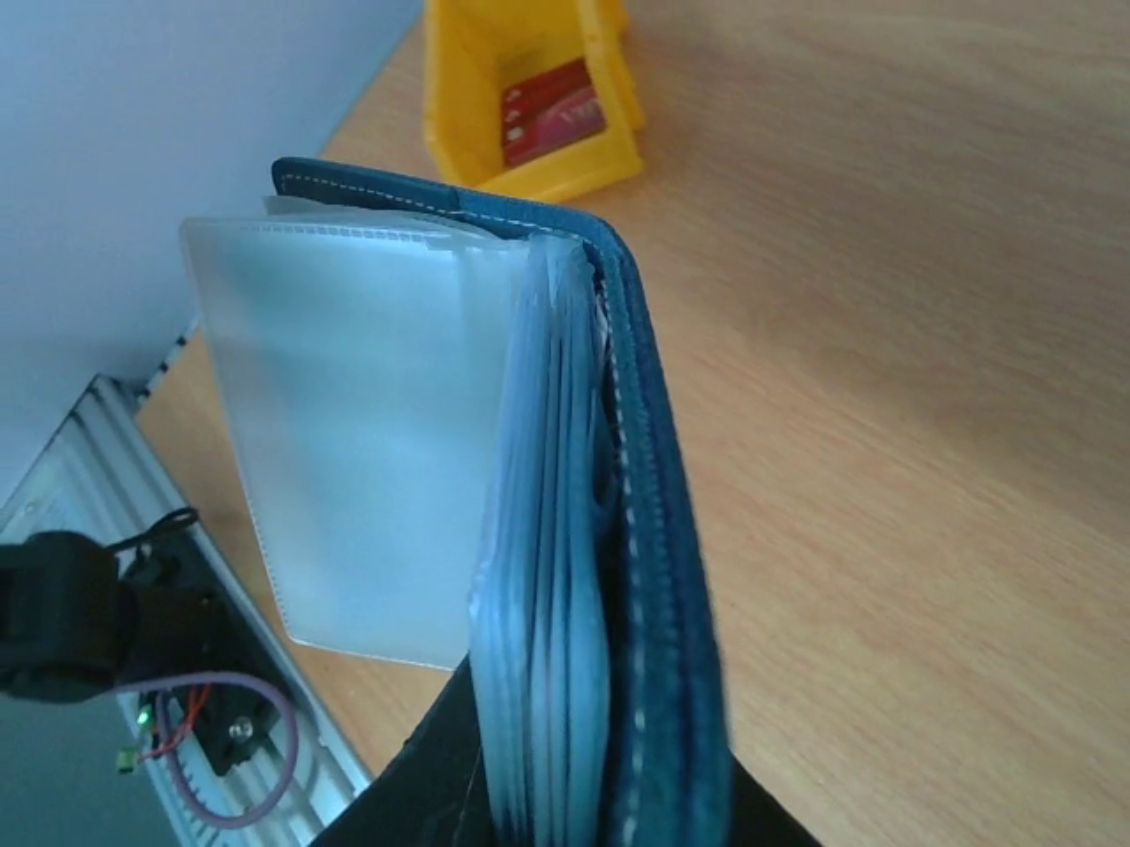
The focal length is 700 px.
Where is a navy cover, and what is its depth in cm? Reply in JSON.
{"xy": [662, 583], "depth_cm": 6.2}
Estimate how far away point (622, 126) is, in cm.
40.0
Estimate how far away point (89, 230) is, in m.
0.589
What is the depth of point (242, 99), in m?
0.619
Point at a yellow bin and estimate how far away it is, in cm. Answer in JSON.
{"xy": [463, 80], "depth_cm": 47.3}
